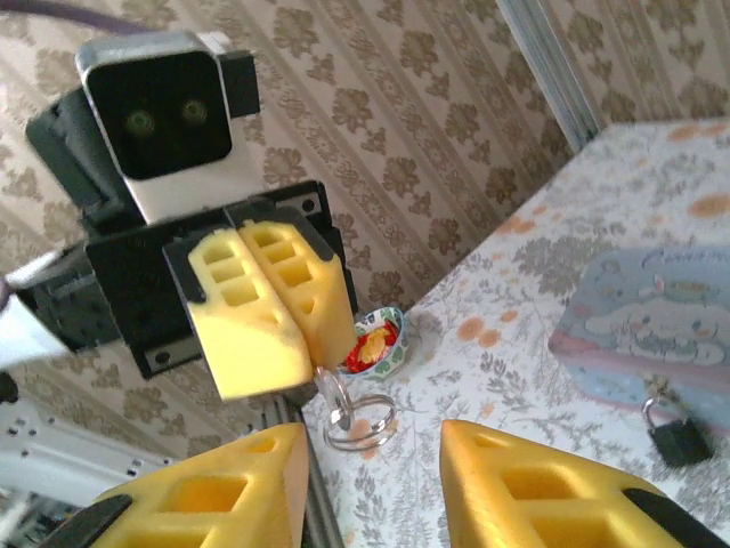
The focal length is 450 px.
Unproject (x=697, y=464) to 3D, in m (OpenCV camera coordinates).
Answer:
(0.243, 0.140, 0.325)

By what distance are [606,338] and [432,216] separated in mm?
463

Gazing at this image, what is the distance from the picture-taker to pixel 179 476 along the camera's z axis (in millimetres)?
69

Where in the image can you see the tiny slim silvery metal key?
[334,391]

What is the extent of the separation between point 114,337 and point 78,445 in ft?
0.693

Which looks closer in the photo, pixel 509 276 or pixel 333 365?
pixel 333 365

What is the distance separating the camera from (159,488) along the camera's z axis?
66 mm

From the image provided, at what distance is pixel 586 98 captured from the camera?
77.8 cm

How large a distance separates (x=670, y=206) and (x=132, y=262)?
586 mm

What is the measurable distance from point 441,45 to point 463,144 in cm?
16.3

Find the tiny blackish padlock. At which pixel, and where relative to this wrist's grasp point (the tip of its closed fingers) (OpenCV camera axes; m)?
(680, 441), offset (0.227, 0.087, 0.229)

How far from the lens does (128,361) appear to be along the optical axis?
2.273 ft

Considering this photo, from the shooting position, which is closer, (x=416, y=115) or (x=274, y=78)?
(x=274, y=78)

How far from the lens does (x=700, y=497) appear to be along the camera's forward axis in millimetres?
310

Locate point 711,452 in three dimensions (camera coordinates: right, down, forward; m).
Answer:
(0.247, 0.129, 0.317)

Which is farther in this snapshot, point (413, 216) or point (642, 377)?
point (413, 216)

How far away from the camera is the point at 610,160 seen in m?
0.679

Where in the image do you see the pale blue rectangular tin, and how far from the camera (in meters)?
(649, 325), 0.346 meters

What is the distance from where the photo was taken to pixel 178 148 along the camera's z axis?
0.533 feet

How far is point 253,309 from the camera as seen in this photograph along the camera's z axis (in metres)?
0.131
